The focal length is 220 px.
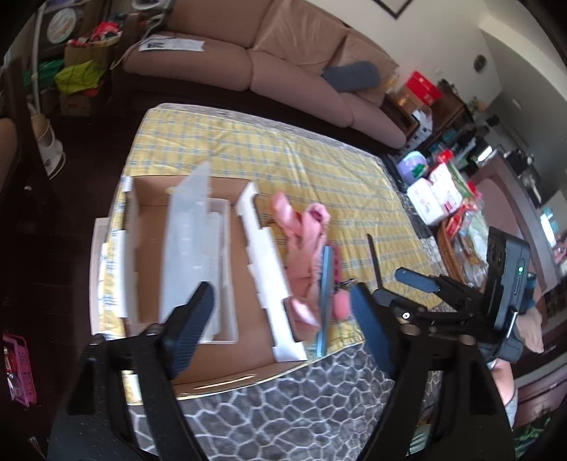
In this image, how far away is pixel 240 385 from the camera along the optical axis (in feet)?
0.535

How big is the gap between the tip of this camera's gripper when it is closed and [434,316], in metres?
0.125

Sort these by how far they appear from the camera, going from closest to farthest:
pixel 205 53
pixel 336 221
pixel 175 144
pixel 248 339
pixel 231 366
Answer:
pixel 231 366 < pixel 248 339 < pixel 175 144 < pixel 336 221 < pixel 205 53

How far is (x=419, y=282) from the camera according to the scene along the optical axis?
0.646 ft

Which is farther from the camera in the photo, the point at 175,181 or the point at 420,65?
the point at 420,65

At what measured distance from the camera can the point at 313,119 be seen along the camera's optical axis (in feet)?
3.533

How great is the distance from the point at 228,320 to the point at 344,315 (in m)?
0.184

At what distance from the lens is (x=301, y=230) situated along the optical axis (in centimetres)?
36.2

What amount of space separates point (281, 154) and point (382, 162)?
527 millimetres

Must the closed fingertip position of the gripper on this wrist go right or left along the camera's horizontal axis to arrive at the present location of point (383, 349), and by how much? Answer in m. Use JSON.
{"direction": "right", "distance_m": 0.040}

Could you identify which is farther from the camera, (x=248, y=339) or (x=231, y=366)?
(x=248, y=339)

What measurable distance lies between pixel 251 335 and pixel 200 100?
3.272ft

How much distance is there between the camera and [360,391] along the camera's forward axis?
26.5 cm

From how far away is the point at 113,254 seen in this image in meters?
0.218

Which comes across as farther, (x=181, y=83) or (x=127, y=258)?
(x=181, y=83)

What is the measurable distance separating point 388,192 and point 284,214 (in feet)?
1.555

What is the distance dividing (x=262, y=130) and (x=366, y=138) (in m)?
1.051

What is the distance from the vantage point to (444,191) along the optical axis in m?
0.658

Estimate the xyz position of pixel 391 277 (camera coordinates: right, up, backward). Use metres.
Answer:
(0.247, -0.110, -0.441)

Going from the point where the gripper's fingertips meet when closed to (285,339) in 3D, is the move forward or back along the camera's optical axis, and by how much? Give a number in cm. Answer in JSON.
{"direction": "forward", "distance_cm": 10.1}

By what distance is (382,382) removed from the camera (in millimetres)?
289

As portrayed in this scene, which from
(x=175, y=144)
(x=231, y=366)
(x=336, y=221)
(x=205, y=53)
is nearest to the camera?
(x=231, y=366)

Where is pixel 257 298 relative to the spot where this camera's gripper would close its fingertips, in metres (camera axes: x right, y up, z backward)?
(-0.032, -0.058, -0.150)

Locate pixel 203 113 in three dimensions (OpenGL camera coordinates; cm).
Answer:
(-18.4, 27.1, -44.3)

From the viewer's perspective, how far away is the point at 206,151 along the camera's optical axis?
1.251ft

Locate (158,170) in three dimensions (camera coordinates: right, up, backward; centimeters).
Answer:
(-20.1, 9.4, -30.8)

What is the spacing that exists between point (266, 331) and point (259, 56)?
4.246ft
